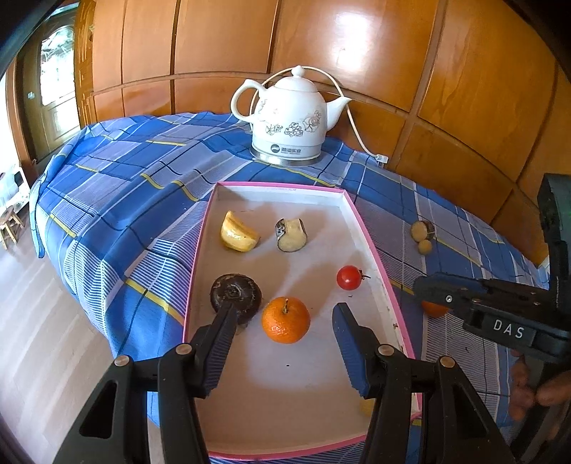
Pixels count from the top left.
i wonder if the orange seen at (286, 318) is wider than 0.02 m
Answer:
Yes
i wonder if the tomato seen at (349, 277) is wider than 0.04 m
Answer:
No
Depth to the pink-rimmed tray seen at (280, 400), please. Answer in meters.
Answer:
0.145 m
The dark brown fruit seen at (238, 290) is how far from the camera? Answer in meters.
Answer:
0.182 m
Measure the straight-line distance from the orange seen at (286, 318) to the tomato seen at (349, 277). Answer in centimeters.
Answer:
8.6 cm
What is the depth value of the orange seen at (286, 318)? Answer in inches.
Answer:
6.3 in
